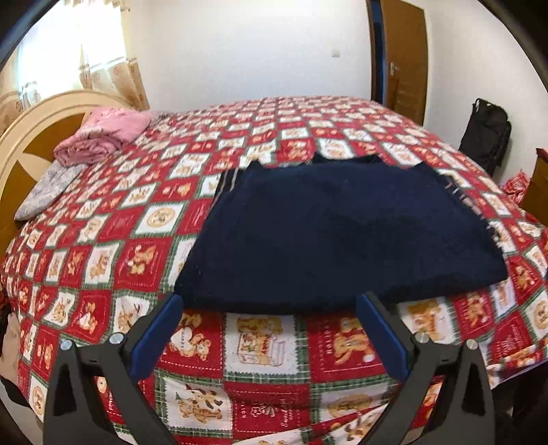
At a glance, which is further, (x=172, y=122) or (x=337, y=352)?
(x=172, y=122)

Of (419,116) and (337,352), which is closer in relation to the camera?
(337,352)

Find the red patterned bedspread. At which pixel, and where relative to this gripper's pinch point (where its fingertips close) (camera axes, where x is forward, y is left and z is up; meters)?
(136,219), offset (0.204, 0.243, 0.062)

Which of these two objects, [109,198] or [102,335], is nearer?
[102,335]

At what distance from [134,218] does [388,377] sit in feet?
1.50

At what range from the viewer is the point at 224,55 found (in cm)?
151.5

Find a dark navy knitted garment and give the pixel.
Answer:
(336, 233)

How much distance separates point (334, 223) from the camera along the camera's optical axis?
9.79 inches

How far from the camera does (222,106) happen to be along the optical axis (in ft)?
3.90

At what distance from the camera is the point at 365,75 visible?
5.683ft

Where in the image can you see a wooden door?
(404, 58)

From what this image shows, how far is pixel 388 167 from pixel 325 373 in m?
0.35

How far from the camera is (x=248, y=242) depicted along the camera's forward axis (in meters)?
0.23

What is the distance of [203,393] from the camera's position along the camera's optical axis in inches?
6.48

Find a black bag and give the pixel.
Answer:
[486, 136]

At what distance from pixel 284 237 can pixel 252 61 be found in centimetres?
223.6

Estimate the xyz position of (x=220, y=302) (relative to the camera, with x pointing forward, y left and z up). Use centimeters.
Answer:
(18.5, 4.4, -6.4)

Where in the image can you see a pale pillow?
(45, 195)

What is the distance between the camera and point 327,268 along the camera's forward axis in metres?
0.20

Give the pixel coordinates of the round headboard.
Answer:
(30, 136)

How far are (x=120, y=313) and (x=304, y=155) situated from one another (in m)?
0.46

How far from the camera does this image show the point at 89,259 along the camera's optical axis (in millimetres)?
274

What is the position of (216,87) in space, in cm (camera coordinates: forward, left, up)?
(173.0, 53.2, 151.0)
